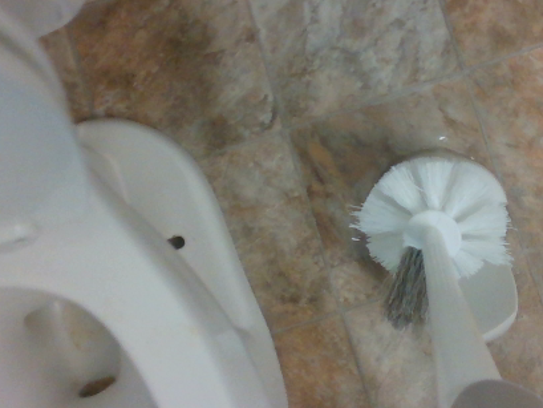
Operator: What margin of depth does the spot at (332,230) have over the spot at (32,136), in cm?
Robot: 51.3cm.
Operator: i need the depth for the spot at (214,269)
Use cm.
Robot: 82.5cm.
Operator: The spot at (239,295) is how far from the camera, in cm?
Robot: 82.2cm.
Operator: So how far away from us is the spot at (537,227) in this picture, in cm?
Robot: 80.7cm.
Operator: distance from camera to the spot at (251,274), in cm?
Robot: 84.2cm.
